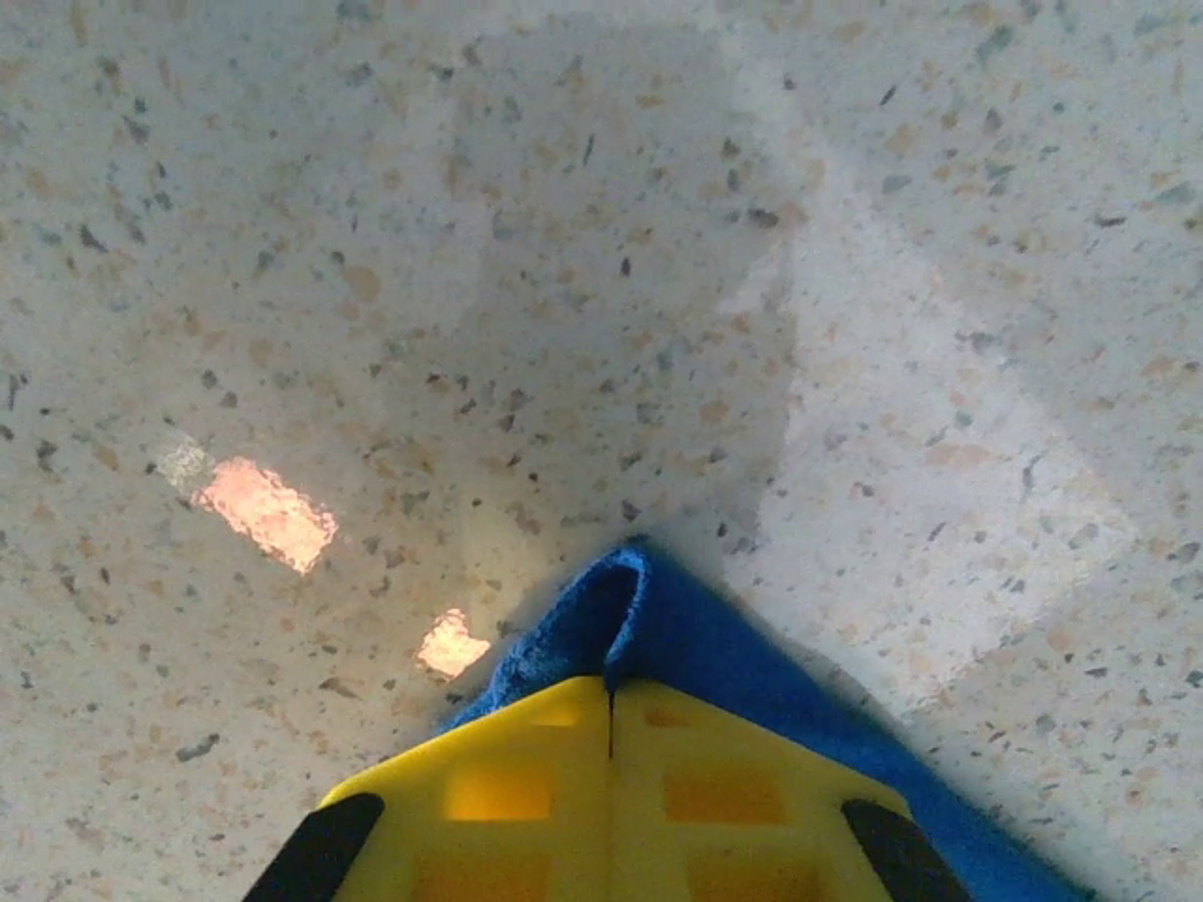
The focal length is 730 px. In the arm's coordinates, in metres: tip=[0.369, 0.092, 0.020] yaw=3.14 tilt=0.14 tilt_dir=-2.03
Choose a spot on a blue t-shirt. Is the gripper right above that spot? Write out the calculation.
Blue t-shirt: at (632, 609)
Where the gripper would land: (607, 672)
Error right in the picture ~ 0.003 m
Error up in the picture ~ 0.013 m
Picture right, in the arm's axes = (cos(yaw), sin(yaw)) = (cos(3.14), sin(3.14)) = (-1.000, 0.002)
Picture up, in the arm's axes = (-sin(yaw), cos(yaw)) = (-0.002, -1.000)
Move = error right * picture right + error up * picture up = 0.003 * (-1.000, 0.002) + 0.013 * (-0.002, -1.000) = (-0.003, -0.013) m
Target = tip + move = (0.369, 0.092) + (-0.003, -0.013) = (0.366, 0.079) m
Length of the move = sqrt((-0.003)**2 + (-0.013)**2) = 0.013 m
Lined up (within 0.02 m)? 0.013 < 0.02, so yes
